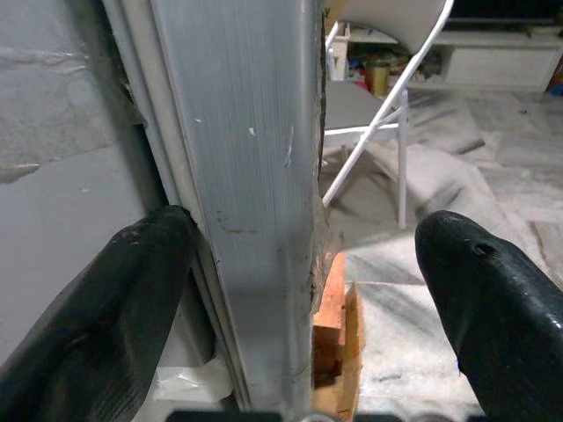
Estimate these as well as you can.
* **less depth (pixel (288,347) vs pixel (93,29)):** pixel (93,29)
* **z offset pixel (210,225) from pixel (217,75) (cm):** 2.5
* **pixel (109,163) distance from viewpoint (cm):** 8.4
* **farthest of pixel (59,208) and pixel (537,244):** pixel (537,244)
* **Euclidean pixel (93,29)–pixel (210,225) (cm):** 5.1
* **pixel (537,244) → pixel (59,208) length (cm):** 127.8
